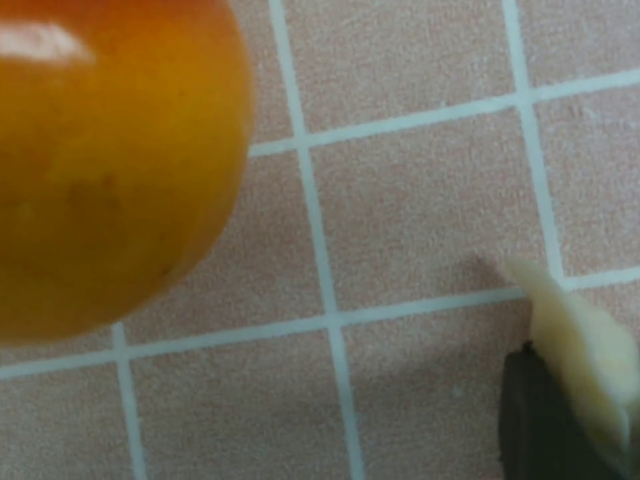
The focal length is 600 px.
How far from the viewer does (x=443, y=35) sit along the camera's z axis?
0.13 metres

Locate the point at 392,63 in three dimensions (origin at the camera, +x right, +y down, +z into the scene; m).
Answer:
(0.016, -0.038, 0.130)

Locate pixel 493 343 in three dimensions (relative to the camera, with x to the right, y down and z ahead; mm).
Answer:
(36, 22, 125)

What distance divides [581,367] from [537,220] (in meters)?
0.03

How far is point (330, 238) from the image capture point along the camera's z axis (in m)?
0.13

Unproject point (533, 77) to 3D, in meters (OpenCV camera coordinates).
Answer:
(0.045, -0.034, 0.125)

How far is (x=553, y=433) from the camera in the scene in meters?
0.08

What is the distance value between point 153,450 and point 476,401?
0.07 m

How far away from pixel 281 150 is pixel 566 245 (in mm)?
64

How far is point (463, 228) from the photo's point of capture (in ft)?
0.41

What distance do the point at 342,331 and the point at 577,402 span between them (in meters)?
0.05

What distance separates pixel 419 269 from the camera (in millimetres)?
128

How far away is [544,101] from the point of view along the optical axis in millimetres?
124

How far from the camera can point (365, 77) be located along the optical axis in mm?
131

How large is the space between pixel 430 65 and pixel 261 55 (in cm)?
3.7

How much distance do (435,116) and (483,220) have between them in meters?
0.02

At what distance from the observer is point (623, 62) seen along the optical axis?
12.2 cm

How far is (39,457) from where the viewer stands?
140 mm
